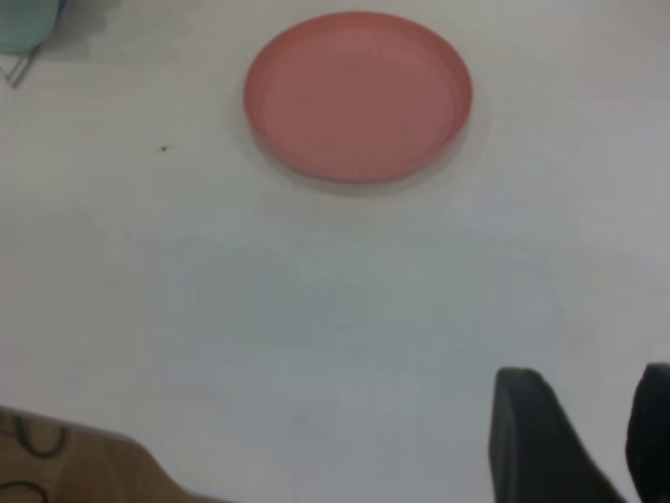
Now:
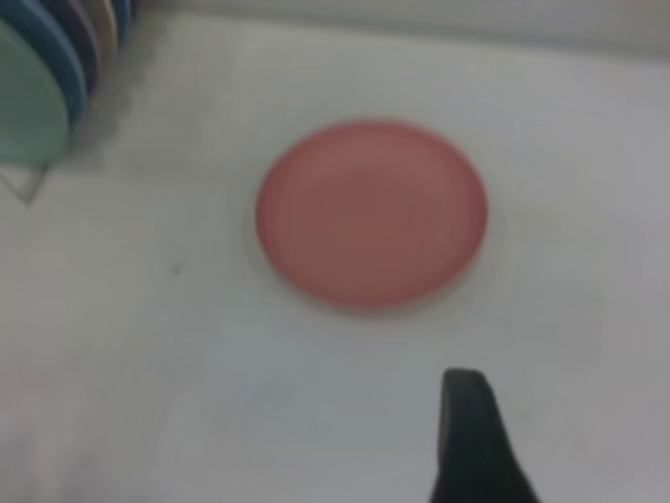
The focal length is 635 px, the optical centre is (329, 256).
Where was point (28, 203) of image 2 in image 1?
[15, 87]
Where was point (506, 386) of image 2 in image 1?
[487, 248]
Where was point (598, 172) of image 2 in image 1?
[578, 65]
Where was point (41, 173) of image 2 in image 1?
[29, 61]
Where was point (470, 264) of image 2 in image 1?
[454, 143]
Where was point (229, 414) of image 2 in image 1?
[217, 273]
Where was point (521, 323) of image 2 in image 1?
[503, 194]
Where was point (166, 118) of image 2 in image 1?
[155, 14]
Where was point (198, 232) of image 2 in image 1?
[186, 114]
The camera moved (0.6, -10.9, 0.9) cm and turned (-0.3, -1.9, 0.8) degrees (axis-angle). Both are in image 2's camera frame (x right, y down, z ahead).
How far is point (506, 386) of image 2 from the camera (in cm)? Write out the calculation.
Same point in image 1: (487, 248)
Lens distortion: small
Corrected for the turn = (487, 248) rotated by (0.3, 1.9, -0.8) degrees = (509, 242)
Disparity in y = 242 - 386 = -144 px
Pixels from centre = 242 - 256 = -14 px
Depth = (focal length * move down - pixels from centre * move ahead) / disparity = (635 * (-10.9) - (-14) * 0.9) / (-144) = (-6921.5 - (-12.6)) / (-144) = -6908.9 / (-144) = 48.0 cm
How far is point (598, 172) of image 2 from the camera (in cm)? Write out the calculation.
Same point in image 1: (578, 65)
Lens distortion: small
Corrected for the turn = (578, 65) rotated by (0.3, 1.9, -0.8) degrees = (600, 55)
Disparity in y = 55 - 172 = -117 px
Pixels from centre = 55 - 256 = -201 px
Depth = (focal length * move down - pixels from centre * move ahead) / disparity = (635 * (-10.9) - (-201) * 0.9) / (-117) = (-6921.5 - (-180.9)) / (-117) = -6740.6 / (-117) = 57.6 cm
